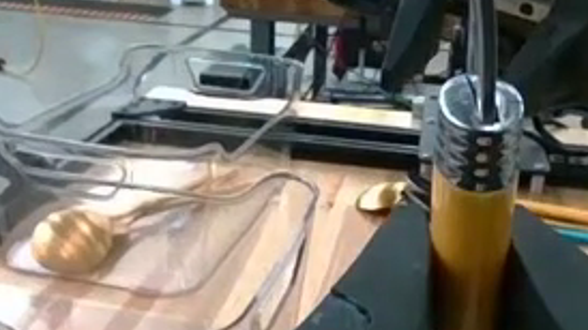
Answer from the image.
Distance of the spot at pixel column 408, row 217 from the lens?
[a] 10.0 cm
[b] 6.4 cm
Answer:
[a]
The spot at pixel column 228, row 223 vs the spot at pixel column 387, row 142, which is nearer the lens?
[a] the spot at pixel column 228, row 223
[b] the spot at pixel column 387, row 142
Answer:
[a]
Depth to the spot at pixel column 106, row 176, please.
[a] 50.5 cm
[b] 76.2 cm
[c] 33.5 cm
Answer:
[a]
